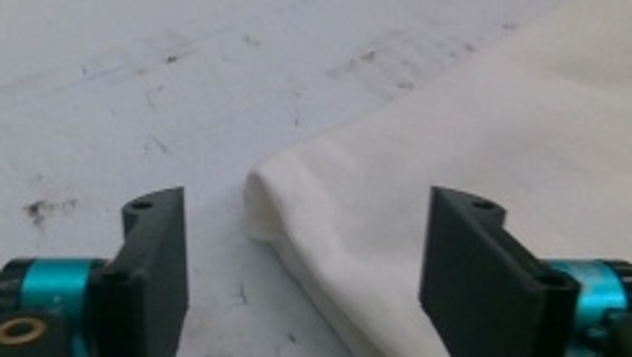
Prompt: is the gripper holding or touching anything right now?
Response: It doesn't look like it's holding anything; the jaws are open with nothing clamped between them.

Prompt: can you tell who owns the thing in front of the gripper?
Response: No, I can't tell who owns it from a photo.

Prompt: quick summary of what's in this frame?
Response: A folded off-white cloth lies on a scuffed, pale surface, with two dark gripper jaws with teal parts at the left and right edges.

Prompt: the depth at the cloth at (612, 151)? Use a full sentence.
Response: The photo places the cloth at (612, 151) at a depth of 0.220 m.

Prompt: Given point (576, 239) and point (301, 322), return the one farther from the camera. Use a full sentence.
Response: In terms of distance to the camera, between point (576, 239) and point (301, 322) the larger belongs to point (576, 239).

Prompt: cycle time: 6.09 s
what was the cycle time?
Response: The cycle time was 6.09 s.

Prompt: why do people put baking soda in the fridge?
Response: It helps absorb unwanted odors.

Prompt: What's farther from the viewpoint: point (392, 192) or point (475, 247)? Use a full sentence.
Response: From the camera's viewpoint, the farther of point (392, 192) and point (475, 247) is point (392, 192).

